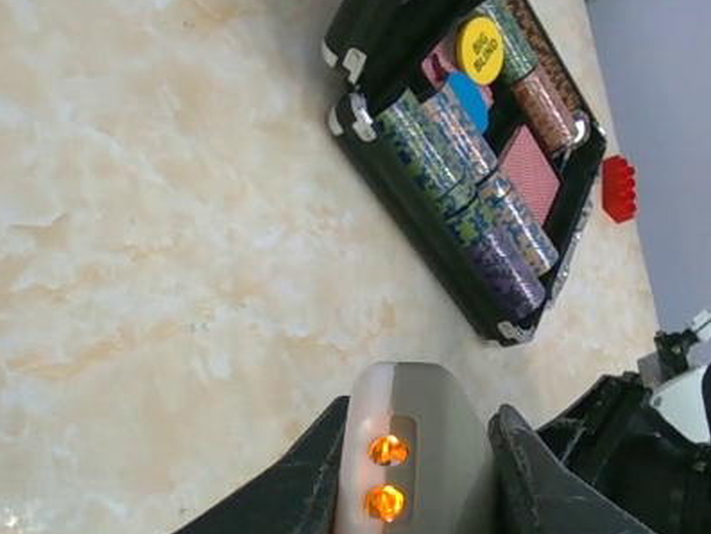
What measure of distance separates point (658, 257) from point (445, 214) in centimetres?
45.9

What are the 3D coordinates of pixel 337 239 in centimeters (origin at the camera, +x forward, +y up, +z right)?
(48.1, 1.6, -1.0)

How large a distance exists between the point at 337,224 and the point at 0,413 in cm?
23.1

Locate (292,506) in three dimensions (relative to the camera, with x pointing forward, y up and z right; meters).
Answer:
(0.093, -0.029, -0.007)

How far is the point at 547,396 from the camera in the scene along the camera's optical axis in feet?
1.97

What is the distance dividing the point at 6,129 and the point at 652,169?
734 mm

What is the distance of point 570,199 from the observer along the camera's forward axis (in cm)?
66.1

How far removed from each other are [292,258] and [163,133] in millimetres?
97

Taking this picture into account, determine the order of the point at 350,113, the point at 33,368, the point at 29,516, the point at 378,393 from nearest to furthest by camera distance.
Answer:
the point at 378,393 < the point at 29,516 < the point at 33,368 < the point at 350,113

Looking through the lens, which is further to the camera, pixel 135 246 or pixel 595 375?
pixel 595 375

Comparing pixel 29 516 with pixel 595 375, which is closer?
pixel 29 516

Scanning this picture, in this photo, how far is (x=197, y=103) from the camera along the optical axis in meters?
0.43

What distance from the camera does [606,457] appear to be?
37.9 cm

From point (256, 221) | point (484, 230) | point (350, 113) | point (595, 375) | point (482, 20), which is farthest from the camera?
point (595, 375)

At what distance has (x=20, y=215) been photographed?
345 millimetres

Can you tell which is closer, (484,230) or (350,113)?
(350,113)

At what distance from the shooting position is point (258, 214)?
0.44 meters

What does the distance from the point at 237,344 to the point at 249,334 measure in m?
0.01

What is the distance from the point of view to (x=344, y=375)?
1.477ft

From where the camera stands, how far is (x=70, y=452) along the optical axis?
327 mm

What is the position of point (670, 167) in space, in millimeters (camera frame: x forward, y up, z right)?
(872, 115, 364)

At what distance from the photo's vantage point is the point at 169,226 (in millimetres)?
397
